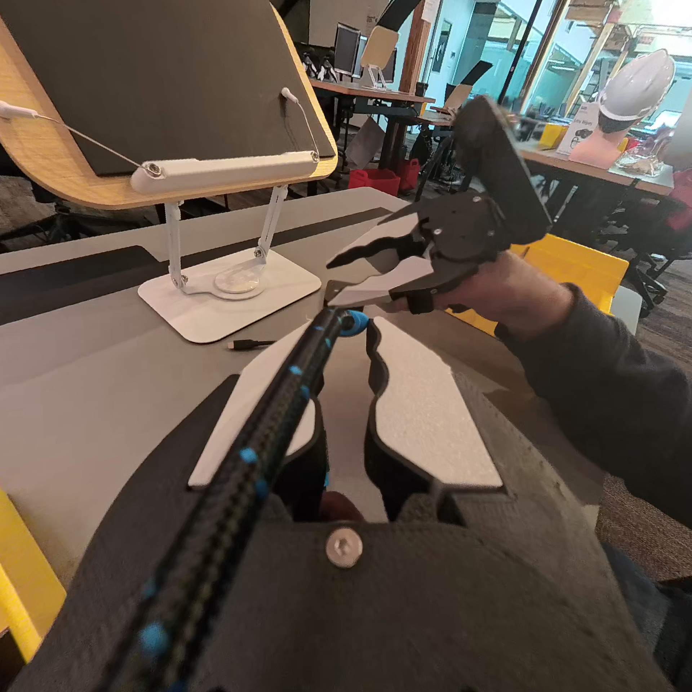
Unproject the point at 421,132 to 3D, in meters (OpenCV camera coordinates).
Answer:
(0.773, -2.183, 2.972)

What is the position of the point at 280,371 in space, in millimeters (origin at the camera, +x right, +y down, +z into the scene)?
(-19, 8, 87)

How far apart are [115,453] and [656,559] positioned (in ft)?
4.712

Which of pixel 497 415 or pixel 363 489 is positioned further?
pixel 363 489

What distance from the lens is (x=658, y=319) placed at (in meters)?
2.010

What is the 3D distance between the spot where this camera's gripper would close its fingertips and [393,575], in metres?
0.108

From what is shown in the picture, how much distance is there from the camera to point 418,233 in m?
0.273

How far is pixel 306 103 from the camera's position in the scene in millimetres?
387

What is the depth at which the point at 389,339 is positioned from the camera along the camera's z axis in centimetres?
11.0

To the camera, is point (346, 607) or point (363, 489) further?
point (363, 489)

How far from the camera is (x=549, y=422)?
1.082ft

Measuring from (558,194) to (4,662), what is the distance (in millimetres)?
2065

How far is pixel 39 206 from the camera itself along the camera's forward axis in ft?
6.538

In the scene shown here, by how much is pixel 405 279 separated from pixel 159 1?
365mm

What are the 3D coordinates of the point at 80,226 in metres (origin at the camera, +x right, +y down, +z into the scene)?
(-1.385, -0.625, 1.513)

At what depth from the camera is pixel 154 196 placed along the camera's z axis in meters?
0.261

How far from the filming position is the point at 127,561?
2.00 inches

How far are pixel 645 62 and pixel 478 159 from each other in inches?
66.53

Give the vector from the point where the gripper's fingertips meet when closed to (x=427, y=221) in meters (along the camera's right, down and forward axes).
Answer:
(0.076, -0.105, 0.127)

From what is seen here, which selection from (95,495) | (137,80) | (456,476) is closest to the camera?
(456,476)

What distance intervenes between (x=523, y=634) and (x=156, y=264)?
55.6 cm

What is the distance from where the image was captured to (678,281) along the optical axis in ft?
8.423

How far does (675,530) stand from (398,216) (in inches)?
57.44

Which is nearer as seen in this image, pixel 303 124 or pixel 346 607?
pixel 346 607

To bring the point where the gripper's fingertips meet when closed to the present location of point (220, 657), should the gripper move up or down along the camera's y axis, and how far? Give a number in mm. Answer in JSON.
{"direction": "down", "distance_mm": 52}

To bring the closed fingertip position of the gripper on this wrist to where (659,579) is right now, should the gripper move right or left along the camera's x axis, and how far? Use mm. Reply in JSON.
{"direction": "right", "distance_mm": 925}

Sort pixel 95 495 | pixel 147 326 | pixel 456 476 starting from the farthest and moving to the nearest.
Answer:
1. pixel 147 326
2. pixel 95 495
3. pixel 456 476
